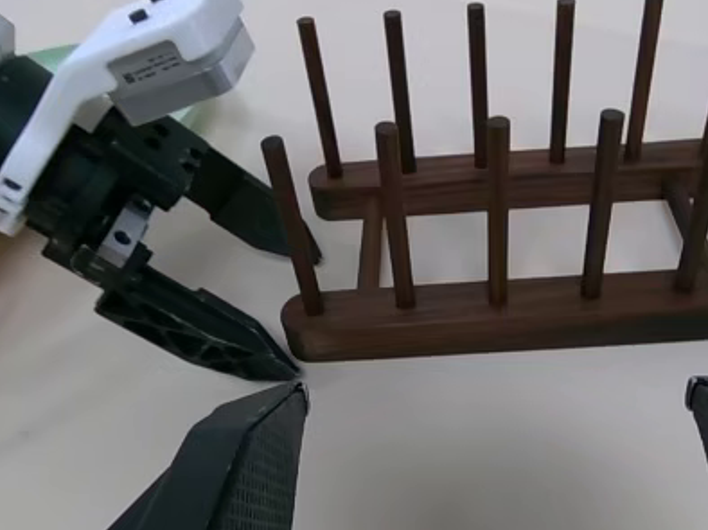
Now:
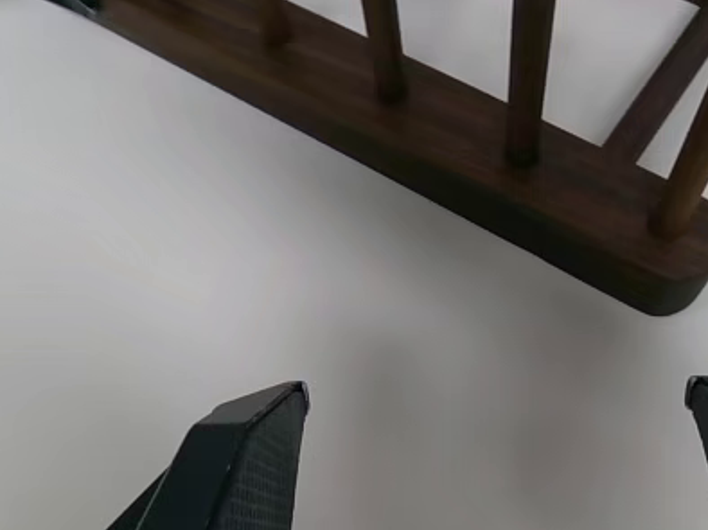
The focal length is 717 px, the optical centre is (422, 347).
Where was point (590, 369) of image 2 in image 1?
out of view
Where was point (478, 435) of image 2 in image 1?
out of view
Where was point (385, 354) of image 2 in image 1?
out of view
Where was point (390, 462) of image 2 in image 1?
out of view
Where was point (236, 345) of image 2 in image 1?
out of view
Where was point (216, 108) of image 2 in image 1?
out of view
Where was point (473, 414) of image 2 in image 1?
out of view
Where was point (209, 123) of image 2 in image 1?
out of view
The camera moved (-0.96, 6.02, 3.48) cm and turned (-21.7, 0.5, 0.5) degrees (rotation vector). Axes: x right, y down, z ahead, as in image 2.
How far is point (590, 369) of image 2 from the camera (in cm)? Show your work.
Match in image 1: out of view, so can't triangulate
Depth by eye ≈ 17.1 cm
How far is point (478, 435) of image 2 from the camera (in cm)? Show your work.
Match in image 1: out of view, so can't triangulate
Depth by eye ≈ 16.6 cm
